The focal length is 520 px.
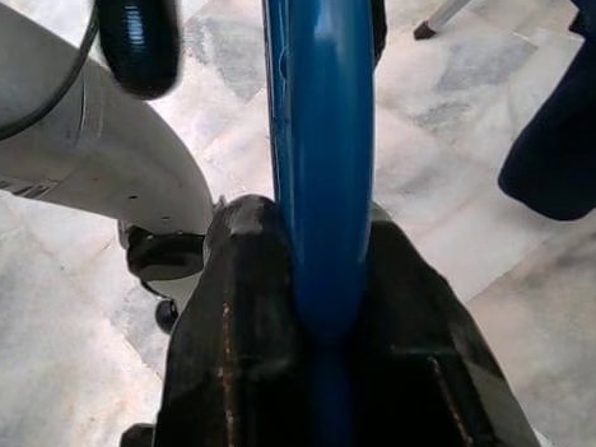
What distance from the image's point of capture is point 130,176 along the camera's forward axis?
315 millimetres

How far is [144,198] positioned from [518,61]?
836 mm

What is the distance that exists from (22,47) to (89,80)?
0.038 metres

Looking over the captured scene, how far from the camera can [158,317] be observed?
0.811 m

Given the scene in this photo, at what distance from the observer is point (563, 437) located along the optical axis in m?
0.693

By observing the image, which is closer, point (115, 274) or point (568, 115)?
point (568, 115)

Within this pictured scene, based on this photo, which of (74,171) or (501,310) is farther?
(501,310)

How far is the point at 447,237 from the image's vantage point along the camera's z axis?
32.45 inches

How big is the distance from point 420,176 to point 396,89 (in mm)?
182

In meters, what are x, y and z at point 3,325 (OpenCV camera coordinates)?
(-0.513, 0.177, 0.863)

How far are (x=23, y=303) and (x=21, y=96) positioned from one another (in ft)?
2.465

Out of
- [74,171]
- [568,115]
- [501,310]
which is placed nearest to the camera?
[74,171]

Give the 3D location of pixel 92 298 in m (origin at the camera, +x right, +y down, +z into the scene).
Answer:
(-0.350, 0.128, 0.856)

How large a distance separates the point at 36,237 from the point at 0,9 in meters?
0.772

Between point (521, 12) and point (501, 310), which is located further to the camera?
point (521, 12)

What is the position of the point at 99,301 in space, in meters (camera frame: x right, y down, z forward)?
(-0.334, 0.131, 0.850)

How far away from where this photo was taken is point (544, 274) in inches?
31.00

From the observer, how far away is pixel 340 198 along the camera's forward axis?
0.060 metres

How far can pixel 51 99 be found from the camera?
0.250m

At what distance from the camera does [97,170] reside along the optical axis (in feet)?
0.968

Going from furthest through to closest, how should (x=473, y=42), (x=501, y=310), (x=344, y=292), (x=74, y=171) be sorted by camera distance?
(x=473, y=42)
(x=501, y=310)
(x=74, y=171)
(x=344, y=292)

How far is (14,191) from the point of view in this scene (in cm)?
28.3

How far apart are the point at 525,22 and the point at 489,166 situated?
0.320 metres
